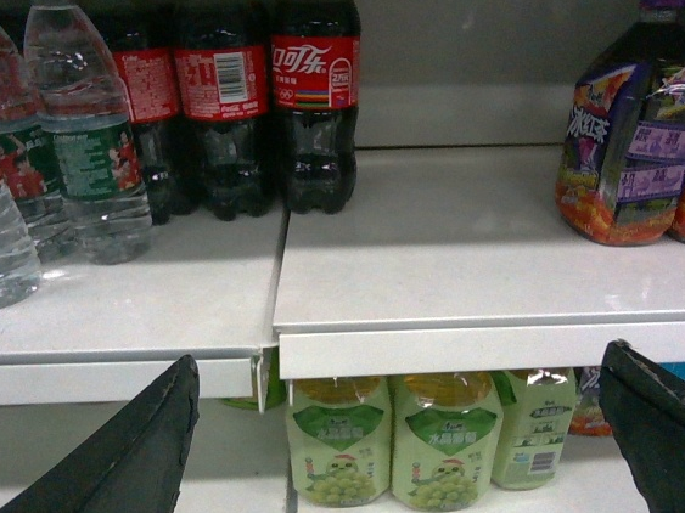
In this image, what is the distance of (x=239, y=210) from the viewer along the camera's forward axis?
463 mm

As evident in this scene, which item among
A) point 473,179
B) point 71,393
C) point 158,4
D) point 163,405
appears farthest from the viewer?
point 473,179

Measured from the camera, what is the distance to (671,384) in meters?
0.08

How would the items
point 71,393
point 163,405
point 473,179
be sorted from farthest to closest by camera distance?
point 473,179
point 71,393
point 163,405

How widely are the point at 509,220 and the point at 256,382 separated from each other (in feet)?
0.86

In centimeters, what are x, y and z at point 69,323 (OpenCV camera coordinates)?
(-18.5, 4.6, 33.1)

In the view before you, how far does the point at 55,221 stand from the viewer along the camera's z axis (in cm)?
40.6

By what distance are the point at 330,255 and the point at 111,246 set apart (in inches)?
7.10

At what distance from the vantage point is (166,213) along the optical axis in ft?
1.49

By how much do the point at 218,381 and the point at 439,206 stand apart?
0.26 m

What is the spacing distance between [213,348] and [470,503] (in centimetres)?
31.0

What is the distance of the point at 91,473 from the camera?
6.7 centimetres

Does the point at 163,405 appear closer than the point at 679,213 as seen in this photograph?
Yes

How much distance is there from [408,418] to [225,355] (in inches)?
7.00

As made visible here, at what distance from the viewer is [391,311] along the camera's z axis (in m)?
0.32

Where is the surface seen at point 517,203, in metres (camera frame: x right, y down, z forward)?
(0.169, -0.051, 0.468)

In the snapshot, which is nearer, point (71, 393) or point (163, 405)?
point (163, 405)

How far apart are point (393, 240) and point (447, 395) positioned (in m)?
0.14

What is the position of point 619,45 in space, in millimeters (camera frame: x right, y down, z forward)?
(212, -162, 366)

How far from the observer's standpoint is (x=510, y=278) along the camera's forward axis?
0.35 m

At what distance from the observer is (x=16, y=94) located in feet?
1.16

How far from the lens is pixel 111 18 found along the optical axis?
0.38 meters
